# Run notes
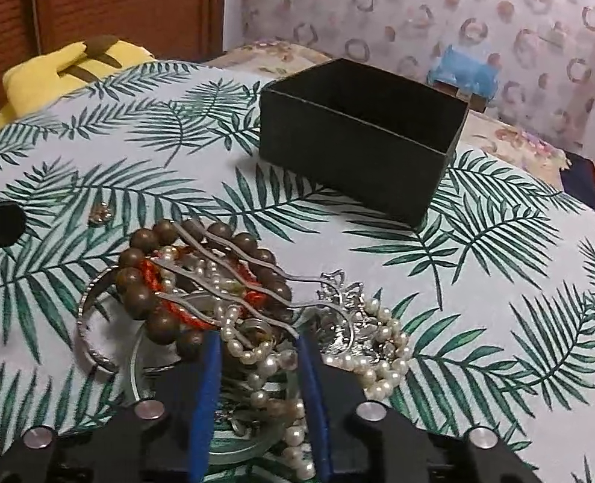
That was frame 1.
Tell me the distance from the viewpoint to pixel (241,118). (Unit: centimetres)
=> Maybe 32.0 cm.
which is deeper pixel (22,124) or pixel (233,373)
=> It's pixel (22,124).
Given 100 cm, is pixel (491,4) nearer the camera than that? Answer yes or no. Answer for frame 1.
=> No
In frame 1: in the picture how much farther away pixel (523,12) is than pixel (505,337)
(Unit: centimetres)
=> Pixel (523,12) sits 123.5 cm further back.
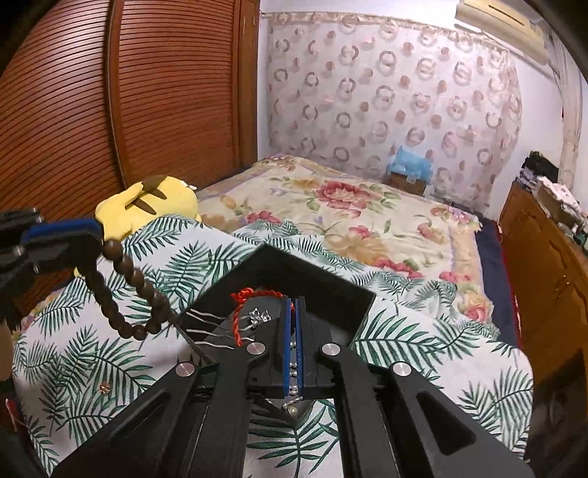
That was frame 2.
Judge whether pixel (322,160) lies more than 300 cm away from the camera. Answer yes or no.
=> No
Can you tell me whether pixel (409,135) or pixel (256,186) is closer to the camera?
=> I'd say pixel (256,186).
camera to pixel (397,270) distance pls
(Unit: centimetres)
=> Its depth is about 67.3 cm.
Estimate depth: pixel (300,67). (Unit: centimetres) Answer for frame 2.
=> Looks like 153.8 cm.
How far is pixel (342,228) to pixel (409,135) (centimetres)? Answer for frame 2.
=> 134.0 cm or so.
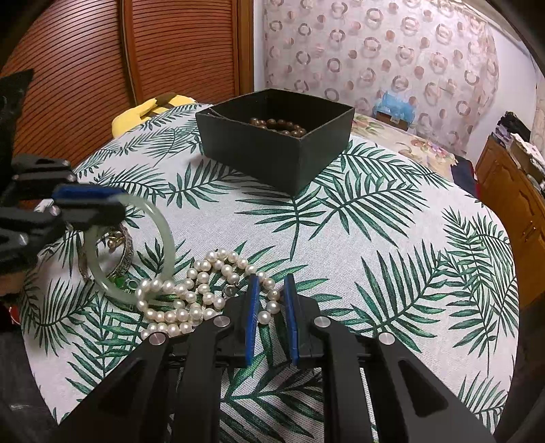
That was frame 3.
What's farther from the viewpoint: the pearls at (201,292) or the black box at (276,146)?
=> Farther: the black box
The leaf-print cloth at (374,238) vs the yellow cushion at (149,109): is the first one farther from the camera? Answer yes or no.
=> No
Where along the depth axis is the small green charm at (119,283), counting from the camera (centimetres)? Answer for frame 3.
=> It's about 12.8 cm away.
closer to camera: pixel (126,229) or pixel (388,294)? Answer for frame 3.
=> Pixel (388,294) is nearer the lens.
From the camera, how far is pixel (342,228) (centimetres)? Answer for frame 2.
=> It's roughly 84.7 cm from the lens.
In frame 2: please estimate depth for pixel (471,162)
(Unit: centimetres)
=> Roughly 131.9 cm.
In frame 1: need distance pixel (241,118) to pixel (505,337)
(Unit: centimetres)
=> Approximately 27.3 cm.
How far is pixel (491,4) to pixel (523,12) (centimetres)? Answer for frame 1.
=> It's about 18.7 cm.
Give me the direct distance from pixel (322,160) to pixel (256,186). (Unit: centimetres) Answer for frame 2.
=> I get 118.1 cm.
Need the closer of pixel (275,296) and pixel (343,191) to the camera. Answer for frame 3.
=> Looks like pixel (275,296).
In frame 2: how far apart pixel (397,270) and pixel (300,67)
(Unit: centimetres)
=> They're about 190.5 cm apart.
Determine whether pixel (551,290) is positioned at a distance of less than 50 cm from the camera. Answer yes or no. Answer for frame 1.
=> Yes
